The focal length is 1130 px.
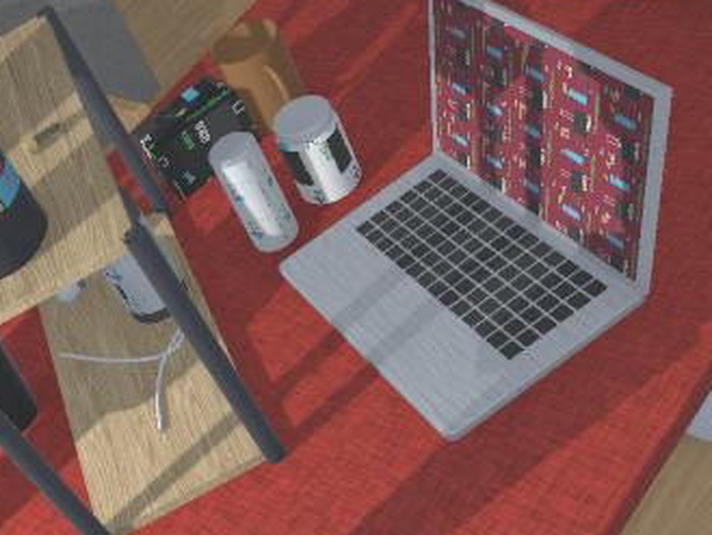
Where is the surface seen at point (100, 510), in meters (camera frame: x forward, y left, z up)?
(1.046, 0.242, -0.230)

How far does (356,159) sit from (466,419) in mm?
395

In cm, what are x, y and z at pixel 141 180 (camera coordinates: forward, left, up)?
(130.6, 24.8, 10.1)

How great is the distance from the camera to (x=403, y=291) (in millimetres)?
1120

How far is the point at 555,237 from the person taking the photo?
1.105m

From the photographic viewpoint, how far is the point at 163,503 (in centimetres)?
102.7

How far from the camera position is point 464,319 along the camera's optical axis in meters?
1.067

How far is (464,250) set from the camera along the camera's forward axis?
44.58 inches

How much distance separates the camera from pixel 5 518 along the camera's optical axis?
1095 mm

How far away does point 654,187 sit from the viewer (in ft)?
3.147

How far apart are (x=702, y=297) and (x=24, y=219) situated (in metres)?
0.577

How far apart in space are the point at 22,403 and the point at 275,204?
1.122 ft

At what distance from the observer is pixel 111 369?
1.179 meters

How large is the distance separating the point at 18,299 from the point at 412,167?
0.547m

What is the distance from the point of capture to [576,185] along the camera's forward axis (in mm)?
1047

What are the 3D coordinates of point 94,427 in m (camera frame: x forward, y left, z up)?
(1.126, 0.266, -0.162)

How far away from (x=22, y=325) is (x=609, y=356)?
67.9cm
